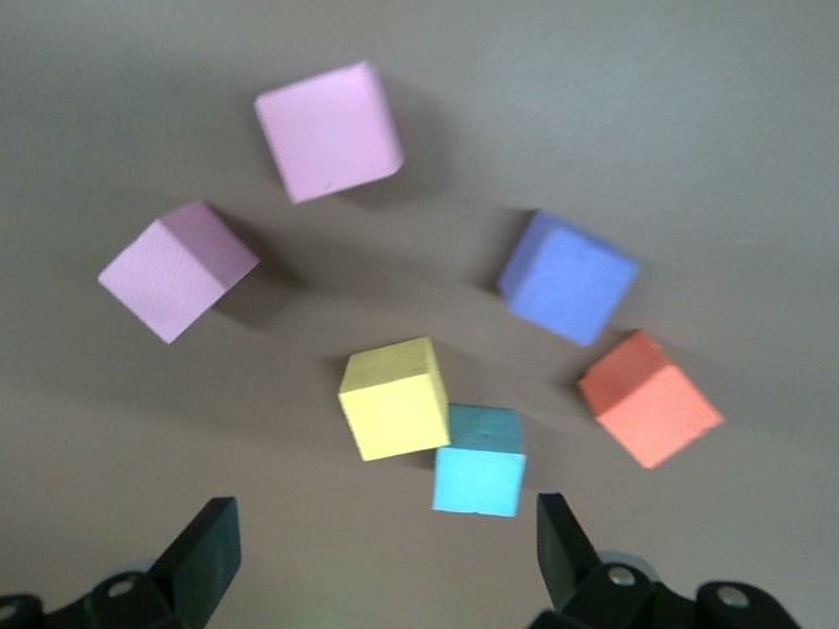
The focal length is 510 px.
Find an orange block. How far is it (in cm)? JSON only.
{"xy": [643, 399], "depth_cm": 33.8}
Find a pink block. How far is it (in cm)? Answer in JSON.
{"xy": [328, 125], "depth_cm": 28.1}
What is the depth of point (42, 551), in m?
0.495
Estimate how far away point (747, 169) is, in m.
0.333
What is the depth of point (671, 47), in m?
0.309
